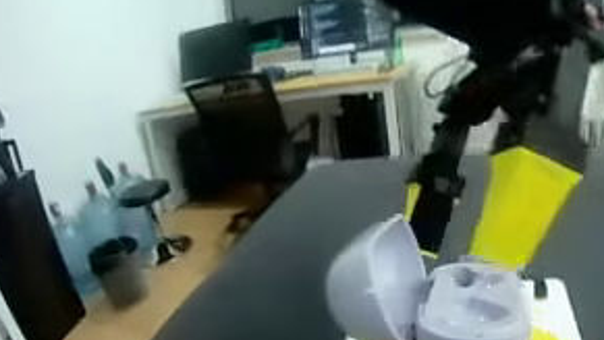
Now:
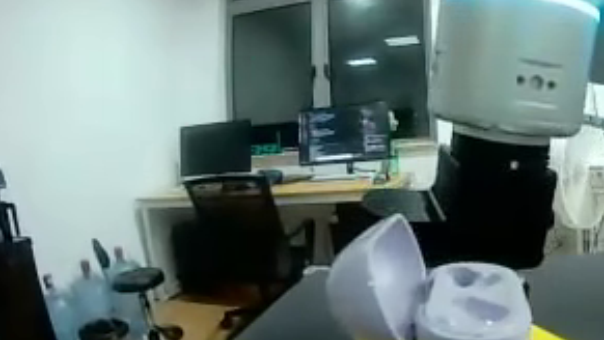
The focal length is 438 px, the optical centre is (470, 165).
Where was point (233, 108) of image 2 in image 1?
[232, 7]
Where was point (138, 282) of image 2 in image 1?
[144, 196]
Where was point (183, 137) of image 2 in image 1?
[182, 43]
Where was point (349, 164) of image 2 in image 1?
[352, 55]
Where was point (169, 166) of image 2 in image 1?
[169, 73]
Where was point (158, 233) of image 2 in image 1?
[162, 143]
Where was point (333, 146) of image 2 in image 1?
[335, 37]
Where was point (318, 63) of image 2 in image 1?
out of view
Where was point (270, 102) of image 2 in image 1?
out of view
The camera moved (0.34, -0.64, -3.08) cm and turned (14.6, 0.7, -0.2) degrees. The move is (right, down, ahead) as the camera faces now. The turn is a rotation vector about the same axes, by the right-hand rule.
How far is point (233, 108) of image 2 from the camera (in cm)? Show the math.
Match in image 1: (232, 7)
Lens distortion: too large to triangulate
Depth ≈ 309.7 cm
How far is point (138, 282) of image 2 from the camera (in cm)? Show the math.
Match in image 1: (144, 196)
Lens distortion: too large to triangulate
Depth ≈ 167.3 cm
